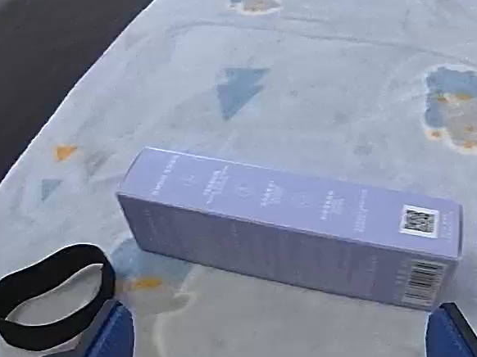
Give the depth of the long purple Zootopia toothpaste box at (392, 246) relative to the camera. 7.6 inches.
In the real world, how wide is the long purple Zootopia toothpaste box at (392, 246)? 2.0 inches.
